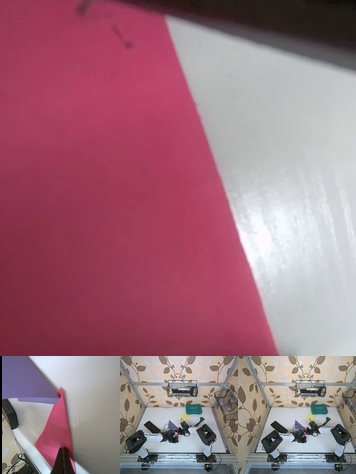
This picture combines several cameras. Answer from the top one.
lens-to-spot at (89,183) distance = 72 millimetres
the spot at (104,227) camera depth = 74 millimetres
the spot at (341,329) camera depth = 92 millimetres
depth at the spot at (267,97) = 76 millimetres
viewer distance to the spot at (192,341) = 81 millimetres
the spot at (25,308) distance to camera = 72 millimetres
